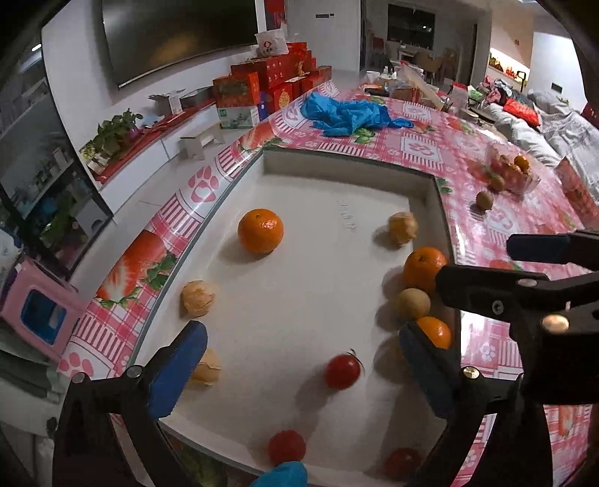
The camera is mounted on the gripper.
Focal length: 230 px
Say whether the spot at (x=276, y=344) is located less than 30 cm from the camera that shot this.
Yes
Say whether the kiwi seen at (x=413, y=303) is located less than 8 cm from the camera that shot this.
No
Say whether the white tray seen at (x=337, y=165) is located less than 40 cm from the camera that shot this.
Yes
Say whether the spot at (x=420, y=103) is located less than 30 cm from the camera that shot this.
No
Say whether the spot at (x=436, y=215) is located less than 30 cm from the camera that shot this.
Yes
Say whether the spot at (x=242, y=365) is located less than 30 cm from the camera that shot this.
Yes
